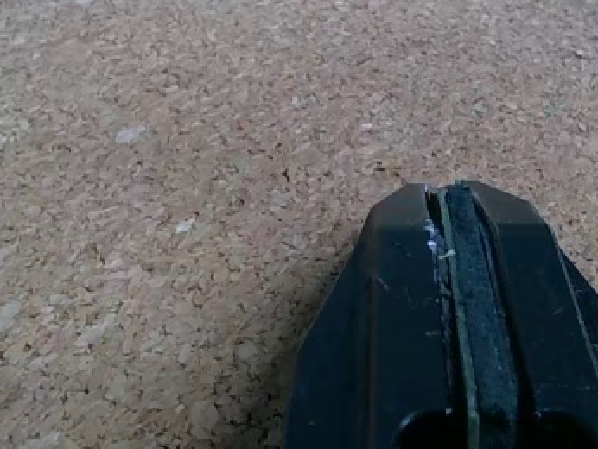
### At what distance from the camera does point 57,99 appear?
132 millimeters

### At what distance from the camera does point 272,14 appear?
150 millimeters

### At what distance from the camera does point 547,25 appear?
152 millimeters

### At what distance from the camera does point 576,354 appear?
62 millimeters

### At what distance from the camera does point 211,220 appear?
114 millimeters

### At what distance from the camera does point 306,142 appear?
126 millimeters

